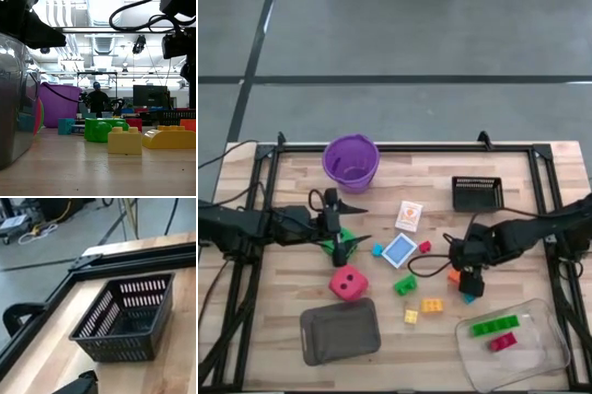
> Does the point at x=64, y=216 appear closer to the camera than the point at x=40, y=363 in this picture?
no
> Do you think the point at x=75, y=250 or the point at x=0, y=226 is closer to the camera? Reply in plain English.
the point at x=75, y=250
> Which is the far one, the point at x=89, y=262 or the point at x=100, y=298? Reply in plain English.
The point at x=89, y=262 lies farther out.
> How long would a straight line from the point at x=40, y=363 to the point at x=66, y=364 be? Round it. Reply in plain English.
~5 cm
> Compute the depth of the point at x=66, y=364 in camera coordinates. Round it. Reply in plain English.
I'd say 50 cm.
